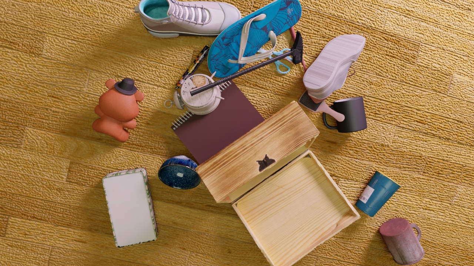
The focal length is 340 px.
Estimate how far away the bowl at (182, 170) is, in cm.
91.3
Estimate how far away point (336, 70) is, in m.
0.883
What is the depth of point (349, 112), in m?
0.910
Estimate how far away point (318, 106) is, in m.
0.923
